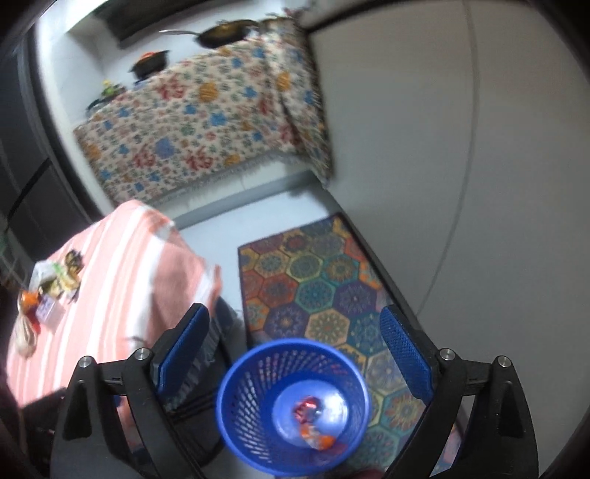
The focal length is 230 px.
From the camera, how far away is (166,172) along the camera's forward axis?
0.894 m

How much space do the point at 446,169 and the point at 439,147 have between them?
0.111 feet

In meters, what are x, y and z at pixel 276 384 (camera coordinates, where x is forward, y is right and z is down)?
(0.459, -0.039, 0.329)

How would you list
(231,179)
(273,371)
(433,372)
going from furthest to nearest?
(231,179) > (273,371) > (433,372)

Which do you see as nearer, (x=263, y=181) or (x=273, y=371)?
(x=273, y=371)

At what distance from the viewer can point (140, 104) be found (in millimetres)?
651

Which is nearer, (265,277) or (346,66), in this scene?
(346,66)

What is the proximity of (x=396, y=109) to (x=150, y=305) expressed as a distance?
47.2 centimetres

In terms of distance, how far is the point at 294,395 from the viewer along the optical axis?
1.515 feet

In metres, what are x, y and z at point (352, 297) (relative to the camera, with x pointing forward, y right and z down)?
(0.688, 0.189, 0.171)

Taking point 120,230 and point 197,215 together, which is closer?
point 120,230

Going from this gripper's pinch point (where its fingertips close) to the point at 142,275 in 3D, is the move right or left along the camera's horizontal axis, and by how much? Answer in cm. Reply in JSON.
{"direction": "left", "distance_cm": 20.7}

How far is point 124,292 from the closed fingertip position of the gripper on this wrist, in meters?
0.256

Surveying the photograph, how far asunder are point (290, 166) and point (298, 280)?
592 millimetres

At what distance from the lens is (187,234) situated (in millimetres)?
1119

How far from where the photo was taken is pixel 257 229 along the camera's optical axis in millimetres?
1021

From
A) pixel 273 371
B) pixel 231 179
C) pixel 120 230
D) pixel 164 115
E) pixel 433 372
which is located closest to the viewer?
pixel 433 372

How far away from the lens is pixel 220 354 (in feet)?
1.954

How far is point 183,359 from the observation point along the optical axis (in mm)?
73

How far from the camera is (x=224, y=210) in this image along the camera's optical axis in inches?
45.57

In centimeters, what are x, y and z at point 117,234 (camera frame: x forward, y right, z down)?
(35.7, -35.2, -1.9)

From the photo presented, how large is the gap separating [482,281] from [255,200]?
3.525 ft

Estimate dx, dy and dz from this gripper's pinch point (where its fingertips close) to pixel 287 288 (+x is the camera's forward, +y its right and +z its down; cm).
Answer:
(63.5, -1.8, 11.6)

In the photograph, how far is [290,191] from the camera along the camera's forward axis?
1189mm

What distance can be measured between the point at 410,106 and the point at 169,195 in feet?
3.489

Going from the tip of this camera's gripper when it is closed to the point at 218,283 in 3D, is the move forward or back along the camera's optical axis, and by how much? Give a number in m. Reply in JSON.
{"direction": "forward", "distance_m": 0.249}

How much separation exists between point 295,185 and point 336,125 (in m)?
0.599
